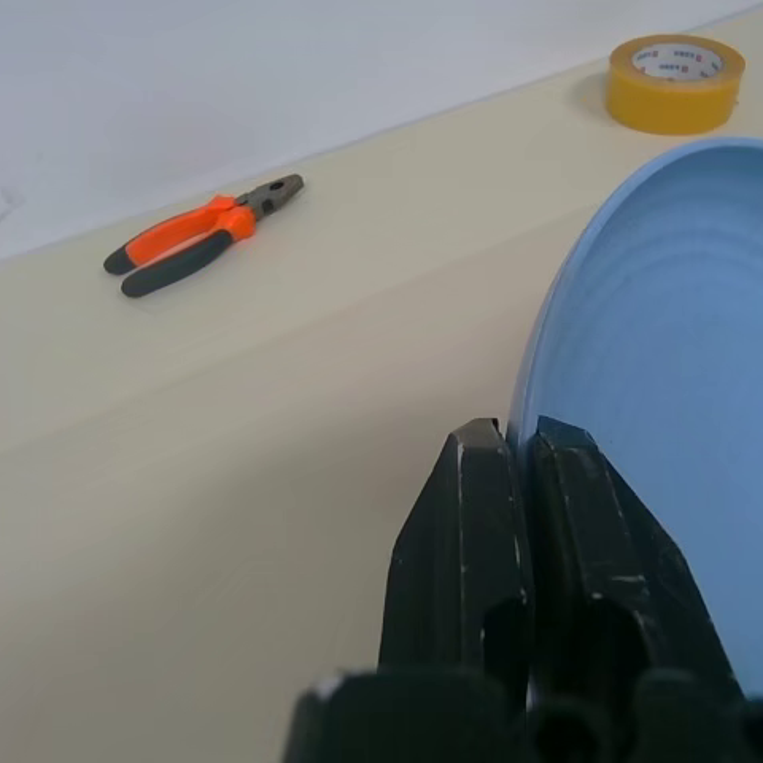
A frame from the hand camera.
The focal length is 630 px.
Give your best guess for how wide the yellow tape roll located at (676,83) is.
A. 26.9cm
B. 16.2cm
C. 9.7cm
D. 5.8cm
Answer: C.
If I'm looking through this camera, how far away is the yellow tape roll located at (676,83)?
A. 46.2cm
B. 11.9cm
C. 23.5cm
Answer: A.
